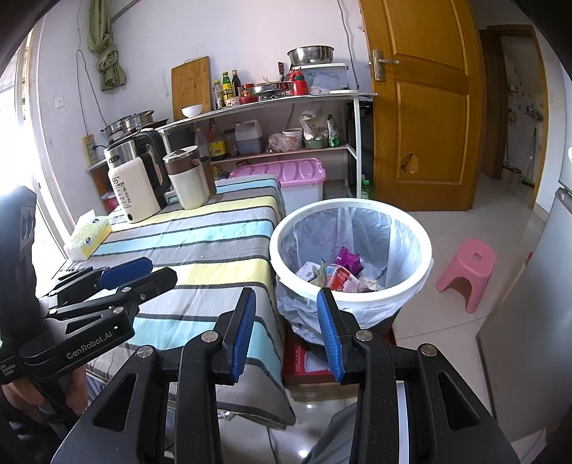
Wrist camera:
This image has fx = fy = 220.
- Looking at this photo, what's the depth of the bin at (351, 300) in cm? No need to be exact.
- Roughly 22 cm.
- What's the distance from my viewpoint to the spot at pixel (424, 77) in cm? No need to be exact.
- Roughly 75 cm.
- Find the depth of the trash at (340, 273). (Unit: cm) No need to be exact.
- Roughly 33 cm.
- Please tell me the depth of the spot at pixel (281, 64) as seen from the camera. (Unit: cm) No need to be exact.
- Roughly 106 cm.
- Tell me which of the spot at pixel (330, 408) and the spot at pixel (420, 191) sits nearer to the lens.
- The spot at pixel (330, 408).
